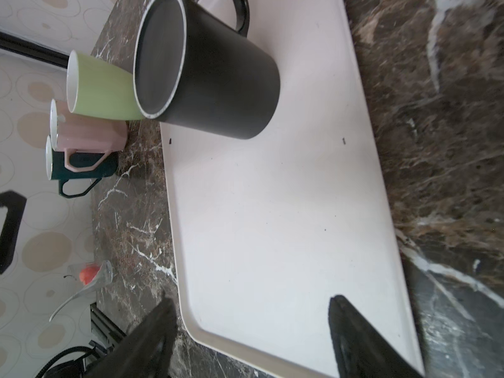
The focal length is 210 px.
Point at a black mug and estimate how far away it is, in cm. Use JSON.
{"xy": [207, 79], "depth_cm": 14.1}
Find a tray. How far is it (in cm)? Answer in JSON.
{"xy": [282, 223], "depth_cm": 19.5}
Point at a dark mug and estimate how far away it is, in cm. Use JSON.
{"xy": [83, 159], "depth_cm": 40.1}
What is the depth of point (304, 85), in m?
0.179
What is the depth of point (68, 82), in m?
0.334
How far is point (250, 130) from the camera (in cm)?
20.2
